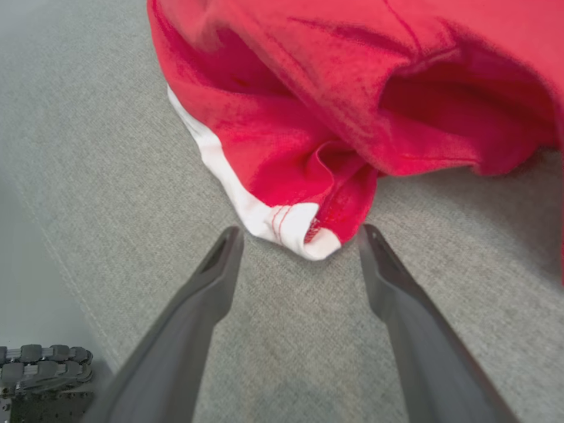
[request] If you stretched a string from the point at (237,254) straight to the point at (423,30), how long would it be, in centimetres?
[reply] roughly 8.8 centimetres
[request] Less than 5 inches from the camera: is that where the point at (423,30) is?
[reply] yes
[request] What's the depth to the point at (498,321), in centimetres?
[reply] 10.6 centimetres, roughly.
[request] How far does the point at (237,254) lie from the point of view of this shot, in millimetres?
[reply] About 99 millimetres from the camera.
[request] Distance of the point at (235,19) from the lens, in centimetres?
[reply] Roughly 10.4 centimetres from the viewpoint.
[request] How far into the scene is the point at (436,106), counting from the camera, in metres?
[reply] 0.102 metres from the camera.
